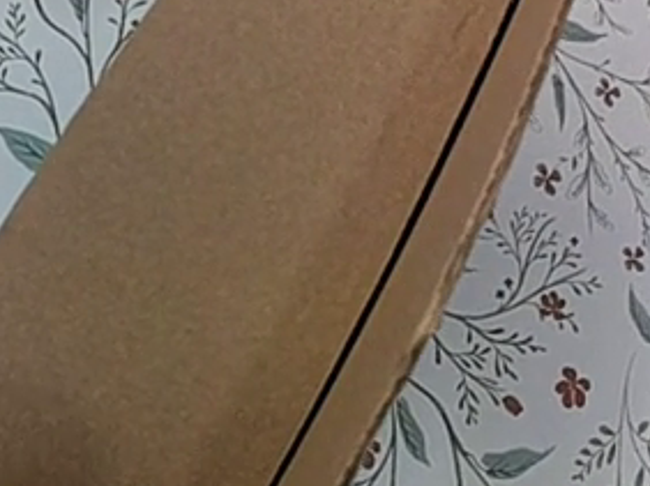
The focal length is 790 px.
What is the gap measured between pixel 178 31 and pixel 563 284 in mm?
240

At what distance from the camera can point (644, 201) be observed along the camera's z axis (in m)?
0.353

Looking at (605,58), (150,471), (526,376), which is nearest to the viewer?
(150,471)

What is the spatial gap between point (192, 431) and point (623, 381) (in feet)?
0.837

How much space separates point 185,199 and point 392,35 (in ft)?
0.168

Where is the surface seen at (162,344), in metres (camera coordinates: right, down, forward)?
(-0.027, 0.017, 0.128)

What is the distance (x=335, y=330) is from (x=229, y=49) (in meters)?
0.055

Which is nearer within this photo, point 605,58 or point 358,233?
point 358,233

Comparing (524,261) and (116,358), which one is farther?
(524,261)

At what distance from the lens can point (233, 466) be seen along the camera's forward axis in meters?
0.124

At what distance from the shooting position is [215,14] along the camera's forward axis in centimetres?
14.4

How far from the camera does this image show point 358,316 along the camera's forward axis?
0.133m

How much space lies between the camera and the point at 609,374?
1.071 feet

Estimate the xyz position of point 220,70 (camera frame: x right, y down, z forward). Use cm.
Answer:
(-1.9, -3.2, 14.2)

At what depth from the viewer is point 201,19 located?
5.66 inches

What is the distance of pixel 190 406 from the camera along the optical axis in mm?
125

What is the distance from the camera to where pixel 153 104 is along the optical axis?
138 mm

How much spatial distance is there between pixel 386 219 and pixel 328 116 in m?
0.022

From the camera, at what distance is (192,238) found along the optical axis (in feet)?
0.436

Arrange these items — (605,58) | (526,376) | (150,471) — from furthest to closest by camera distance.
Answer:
1. (605,58)
2. (526,376)
3. (150,471)

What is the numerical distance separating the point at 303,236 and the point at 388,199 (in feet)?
0.055

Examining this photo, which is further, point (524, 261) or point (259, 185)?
point (524, 261)

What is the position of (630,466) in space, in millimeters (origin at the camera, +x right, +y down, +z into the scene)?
(135, 95, 316)
